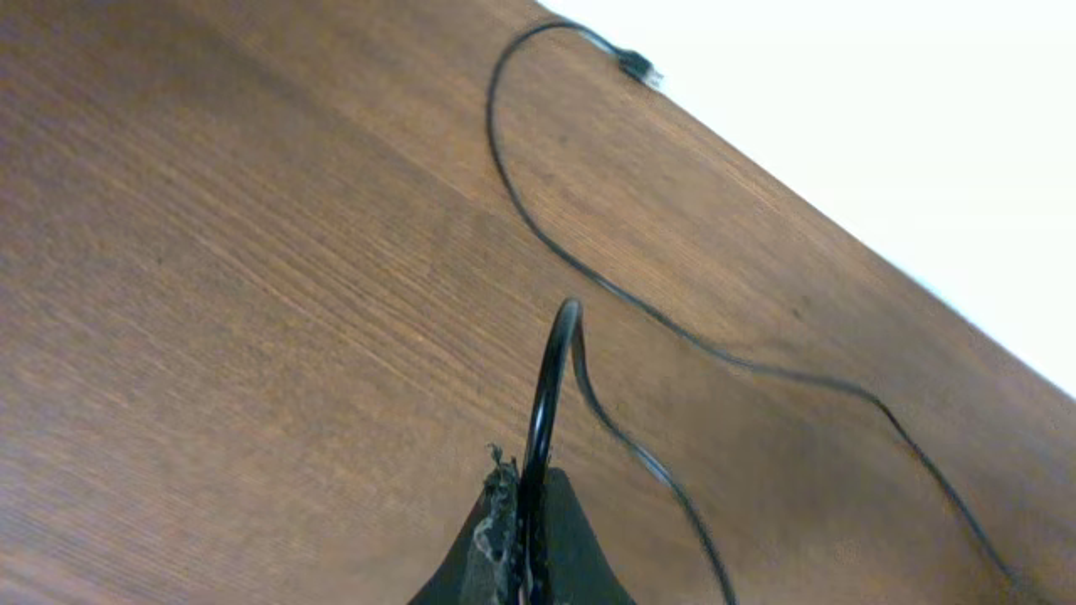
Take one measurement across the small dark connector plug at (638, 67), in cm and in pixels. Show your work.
Real size ≈ 3.5 cm
Opposite edges: (617, 53), (660, 82)
Size in the image = √((660 - 617)² + (82 - 53)²) = 52 px
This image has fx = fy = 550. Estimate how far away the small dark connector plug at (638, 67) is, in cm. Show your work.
Distance = focal length · real size / size in the image = 550 · 3.5 / 52 = 37.0 cm
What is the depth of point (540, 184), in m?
0.330
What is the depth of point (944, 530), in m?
0.365
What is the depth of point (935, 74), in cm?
28.0
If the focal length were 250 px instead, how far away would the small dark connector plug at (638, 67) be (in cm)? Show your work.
Distance = focal length · real size / size in the image = 250 · 3.5 / 52 = 16.8 cm
